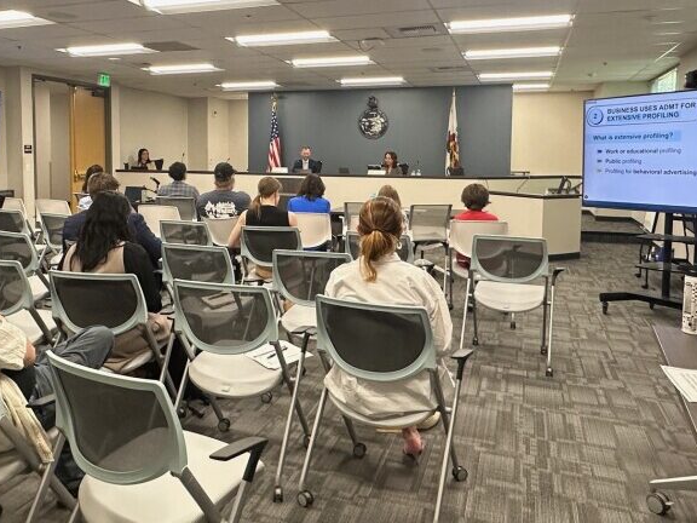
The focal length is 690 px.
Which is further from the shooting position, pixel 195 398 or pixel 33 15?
pixel 33 15

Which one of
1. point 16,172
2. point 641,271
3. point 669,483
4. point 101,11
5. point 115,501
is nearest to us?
point 115,501

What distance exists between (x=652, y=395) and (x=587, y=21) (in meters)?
4.93

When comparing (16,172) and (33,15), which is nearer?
(33,15)

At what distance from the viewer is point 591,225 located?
13.7m

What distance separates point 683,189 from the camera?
589 cm

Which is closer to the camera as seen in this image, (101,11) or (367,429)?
(367,429)

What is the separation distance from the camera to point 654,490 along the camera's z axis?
2.77 metres

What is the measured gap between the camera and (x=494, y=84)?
1379cm

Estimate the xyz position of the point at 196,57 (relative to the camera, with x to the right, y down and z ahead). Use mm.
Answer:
(-2254, -3017, 10094)

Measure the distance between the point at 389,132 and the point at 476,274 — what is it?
32.2 ft

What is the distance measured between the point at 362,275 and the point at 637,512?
139cm

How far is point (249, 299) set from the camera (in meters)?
2.78

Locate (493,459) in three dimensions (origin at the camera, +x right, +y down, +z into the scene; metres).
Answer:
(0.65, 0.90, 3.19)

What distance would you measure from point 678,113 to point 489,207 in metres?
4.14

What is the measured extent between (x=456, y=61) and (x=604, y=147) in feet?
14.6

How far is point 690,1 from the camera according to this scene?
6.78 m

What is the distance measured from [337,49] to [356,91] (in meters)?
5.21

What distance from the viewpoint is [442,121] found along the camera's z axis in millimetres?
14187

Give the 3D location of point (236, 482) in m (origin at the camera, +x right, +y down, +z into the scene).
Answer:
(-0.31, 0.62, 1.92)

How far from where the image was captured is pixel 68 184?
13.6 meters

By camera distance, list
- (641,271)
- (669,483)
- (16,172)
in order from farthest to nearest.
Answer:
1. (16,172)
2. (641,271)
3. (669,483)

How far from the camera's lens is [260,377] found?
2.91 meters
